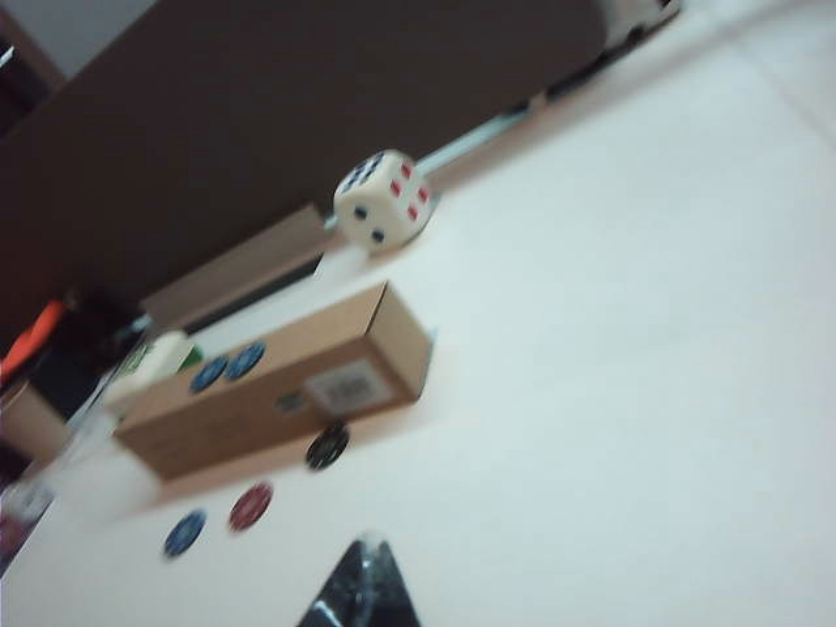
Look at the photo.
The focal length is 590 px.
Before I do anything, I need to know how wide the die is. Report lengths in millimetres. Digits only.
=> 109
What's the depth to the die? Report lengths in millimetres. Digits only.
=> 627
